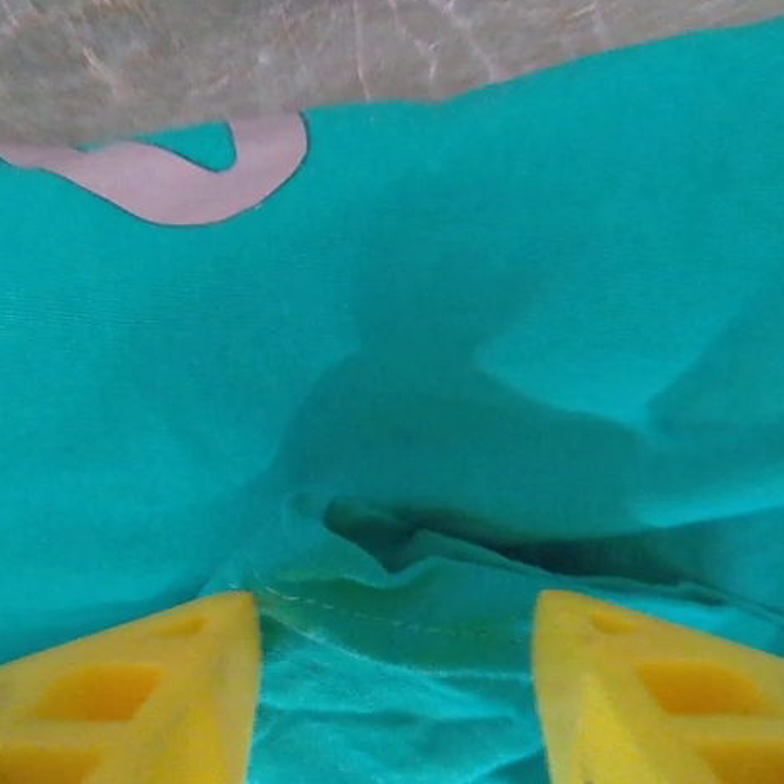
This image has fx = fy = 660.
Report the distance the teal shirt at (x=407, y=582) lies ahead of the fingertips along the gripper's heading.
1.1 centimetres

